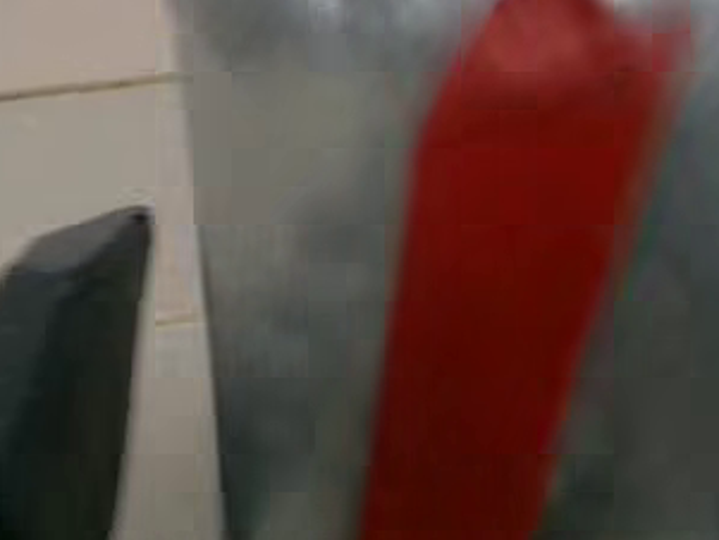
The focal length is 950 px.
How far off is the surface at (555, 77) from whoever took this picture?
Close to 2.2 inches.
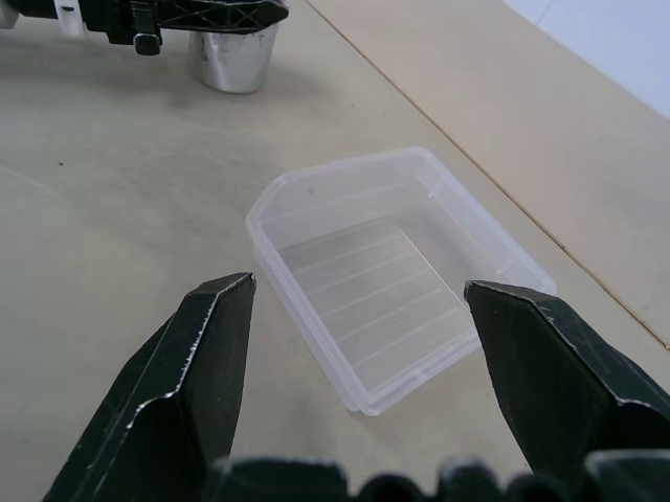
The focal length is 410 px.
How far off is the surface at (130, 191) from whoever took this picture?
Close to 7.8 inches.
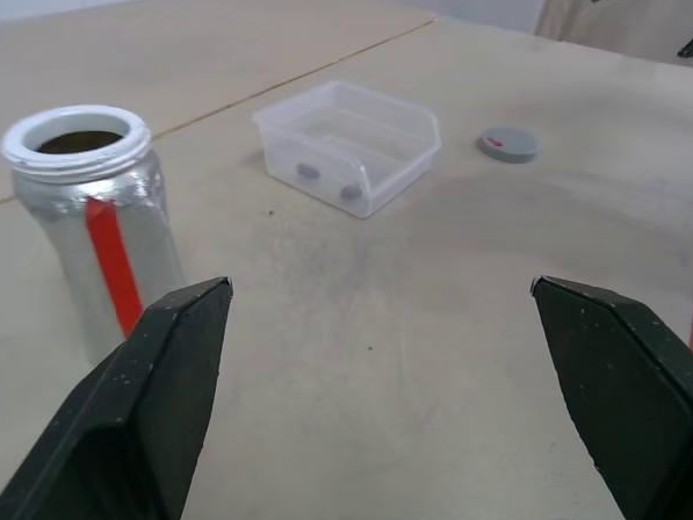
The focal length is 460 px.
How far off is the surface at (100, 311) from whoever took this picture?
Close to 7.1 inches.
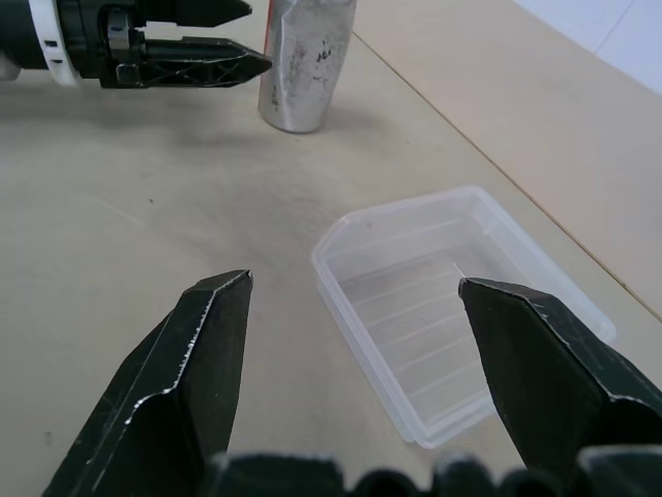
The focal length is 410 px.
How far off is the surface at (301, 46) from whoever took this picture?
Close to 10.0 inches.
